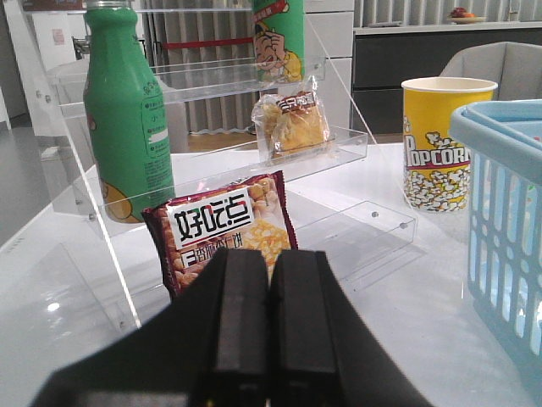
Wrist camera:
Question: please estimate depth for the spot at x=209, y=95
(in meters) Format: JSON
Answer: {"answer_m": 0.489}

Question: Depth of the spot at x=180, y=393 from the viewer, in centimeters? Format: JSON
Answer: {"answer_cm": 6.0}

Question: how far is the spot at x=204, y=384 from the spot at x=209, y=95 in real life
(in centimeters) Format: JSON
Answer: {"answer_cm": 44.7}

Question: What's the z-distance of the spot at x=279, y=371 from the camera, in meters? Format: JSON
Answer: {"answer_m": 0.071}

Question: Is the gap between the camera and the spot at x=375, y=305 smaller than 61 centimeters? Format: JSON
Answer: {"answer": true}

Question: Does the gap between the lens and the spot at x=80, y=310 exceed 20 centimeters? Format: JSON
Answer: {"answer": true}

